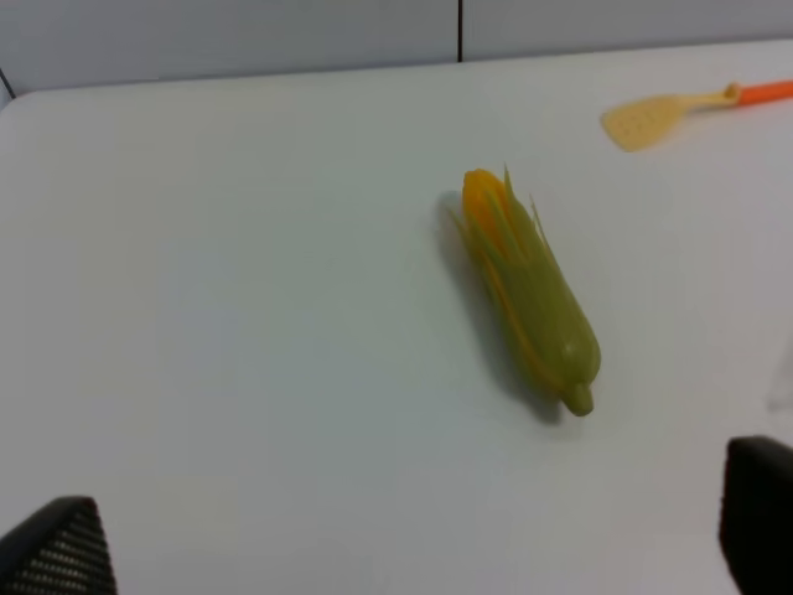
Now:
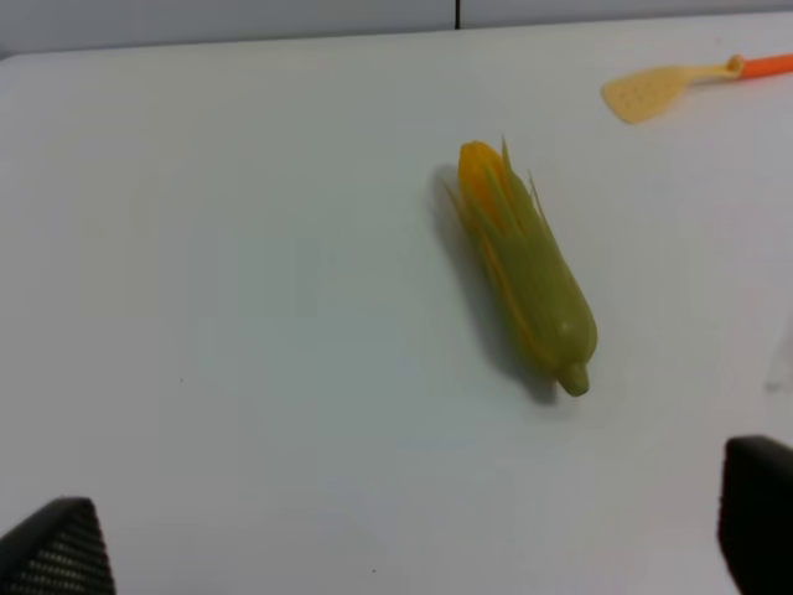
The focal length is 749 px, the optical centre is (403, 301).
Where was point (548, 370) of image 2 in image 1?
[552, 390]
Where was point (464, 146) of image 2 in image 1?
[467, 175]
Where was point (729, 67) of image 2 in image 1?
[726, 94]
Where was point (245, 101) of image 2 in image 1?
[255, 132]
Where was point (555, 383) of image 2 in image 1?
[560, 403]
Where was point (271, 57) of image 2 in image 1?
[280, 90]
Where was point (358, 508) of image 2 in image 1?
[367, 528]
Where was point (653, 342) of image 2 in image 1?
[655, 363]
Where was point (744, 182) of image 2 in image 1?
[742, 206]
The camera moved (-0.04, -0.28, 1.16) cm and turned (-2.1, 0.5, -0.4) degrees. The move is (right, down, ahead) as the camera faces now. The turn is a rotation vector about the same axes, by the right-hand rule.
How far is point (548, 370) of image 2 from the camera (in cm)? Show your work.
Match in image 1: (552, 390)
Lens distortion: small
With the camera's turn undone = (552, 390) rotated by (2.1, -0.5, 0.4) degrees = (544, 363)
Disparity in y = 363 - 370 = -7 px, too small to triangulate
Depth ≈ 43.0 cm
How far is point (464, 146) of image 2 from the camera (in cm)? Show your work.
Match in image 1: (467, 175)
Lens distortion: small
With the camera's turn undone = (467, 175) rotated by (2.1, -0.5, 0.4) degrees = (462, 147)
Disparity in x = 462 - 464 = -2 px, too small to triangulate
Depth ≈ 53.9 cm
